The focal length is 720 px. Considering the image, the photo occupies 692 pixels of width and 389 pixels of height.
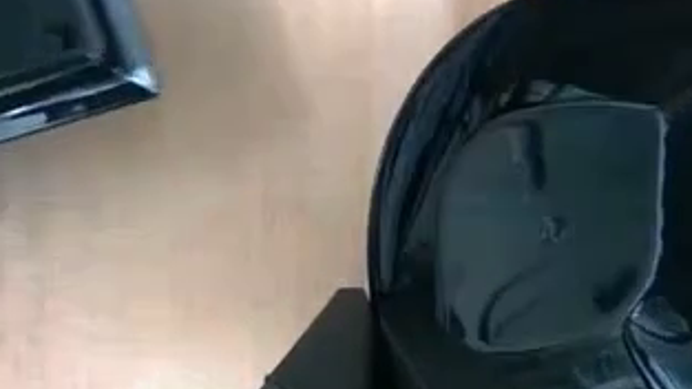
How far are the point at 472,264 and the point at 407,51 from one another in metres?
0.041

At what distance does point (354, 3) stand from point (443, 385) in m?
0.071

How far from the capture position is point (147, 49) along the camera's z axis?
0.110 m

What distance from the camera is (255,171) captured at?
0.123 m

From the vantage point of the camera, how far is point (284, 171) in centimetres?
12.4

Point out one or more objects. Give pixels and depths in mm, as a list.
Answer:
- rounded plate (631, 211): 111 mm

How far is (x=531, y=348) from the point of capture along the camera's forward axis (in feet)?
0.358

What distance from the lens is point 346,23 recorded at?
122mm

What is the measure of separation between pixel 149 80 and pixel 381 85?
0.132 feet

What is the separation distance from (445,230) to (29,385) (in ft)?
0.244

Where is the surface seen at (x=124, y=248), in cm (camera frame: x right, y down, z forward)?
(-3.7, 0.9, 11.9)

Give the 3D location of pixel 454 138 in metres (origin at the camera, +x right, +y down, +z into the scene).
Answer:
(0.016, -0.008, 0.106)

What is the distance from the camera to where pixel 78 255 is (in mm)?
117

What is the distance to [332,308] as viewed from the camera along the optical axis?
0.319 feet

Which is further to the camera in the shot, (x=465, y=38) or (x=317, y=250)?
(x=317, y=250)

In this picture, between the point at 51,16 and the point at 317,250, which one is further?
the point at 317,250

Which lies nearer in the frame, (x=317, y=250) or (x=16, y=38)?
(x=16, y=38)

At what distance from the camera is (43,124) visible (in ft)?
0.344
